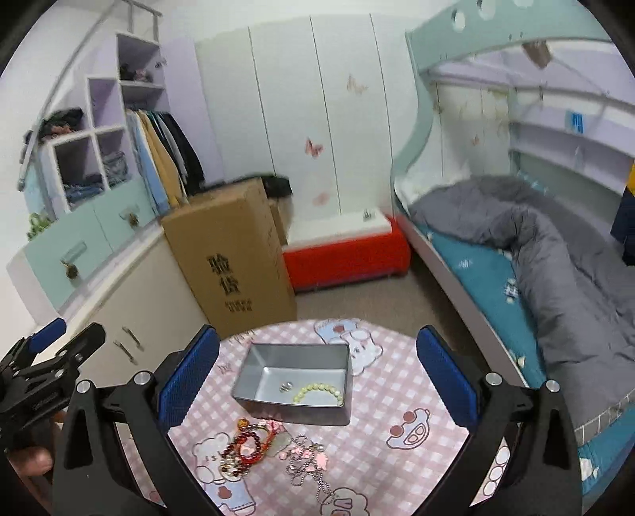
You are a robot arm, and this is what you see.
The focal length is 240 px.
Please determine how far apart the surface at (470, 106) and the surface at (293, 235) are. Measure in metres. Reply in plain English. The distance separating the surface at (470, 106) and the surface at (293, 235) is roughly 1.60 m.
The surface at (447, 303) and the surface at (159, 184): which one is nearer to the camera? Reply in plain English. Of the surface at (447, 303) and the surface at (159, 184), the lower depth value goes to the surface at (159, 184).
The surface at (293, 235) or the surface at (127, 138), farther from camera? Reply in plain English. Of the two, the surface at (293, 235) and the surface at (127, 138), the farther is the surface at (293, 235).
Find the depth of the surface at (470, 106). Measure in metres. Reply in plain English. Along the camera's viewing axis, the surface at (470, 106) is 1.25 m out.
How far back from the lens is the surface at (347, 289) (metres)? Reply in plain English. Measured from the camera, the surface at (347, 289) is 1.58 m away.
